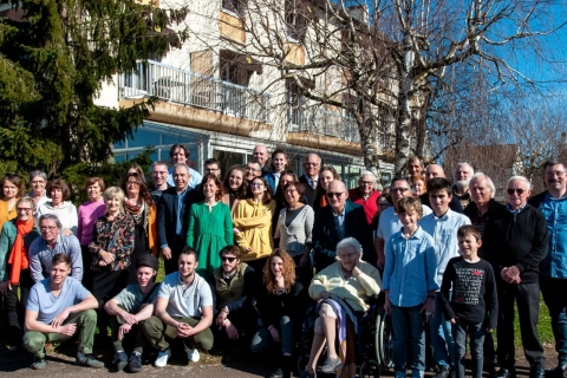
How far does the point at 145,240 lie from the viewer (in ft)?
21.5

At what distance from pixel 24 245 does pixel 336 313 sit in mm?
3625

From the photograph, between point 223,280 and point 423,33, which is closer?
point 223,280

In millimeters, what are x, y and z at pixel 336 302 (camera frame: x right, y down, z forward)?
(495, 1073, 5461)

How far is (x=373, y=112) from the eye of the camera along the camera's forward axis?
40.9ft

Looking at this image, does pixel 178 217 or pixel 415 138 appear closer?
pixel 178 217

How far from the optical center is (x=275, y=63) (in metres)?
11.9

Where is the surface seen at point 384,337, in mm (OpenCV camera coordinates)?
(957, 1406, 5502)

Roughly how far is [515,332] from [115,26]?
837 cm

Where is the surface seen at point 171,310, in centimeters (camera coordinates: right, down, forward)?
(-117, 127, 604)

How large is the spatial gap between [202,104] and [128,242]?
983 cm

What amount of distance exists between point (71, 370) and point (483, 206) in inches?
172

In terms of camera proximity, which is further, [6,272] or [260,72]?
[260,72]

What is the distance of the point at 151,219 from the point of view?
21.7ft

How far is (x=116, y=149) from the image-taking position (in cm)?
1585

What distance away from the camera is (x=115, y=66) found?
10.7 metres

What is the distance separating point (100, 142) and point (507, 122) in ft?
23.9

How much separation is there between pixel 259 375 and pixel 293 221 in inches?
65.9

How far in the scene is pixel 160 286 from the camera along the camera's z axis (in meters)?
6.10

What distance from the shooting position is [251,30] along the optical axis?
39.1 feet

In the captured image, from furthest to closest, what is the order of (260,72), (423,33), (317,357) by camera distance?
(260,72) → (423,33) → (317,357)

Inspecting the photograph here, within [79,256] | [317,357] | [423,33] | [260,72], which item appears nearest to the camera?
[317,357]

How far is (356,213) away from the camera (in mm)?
6123
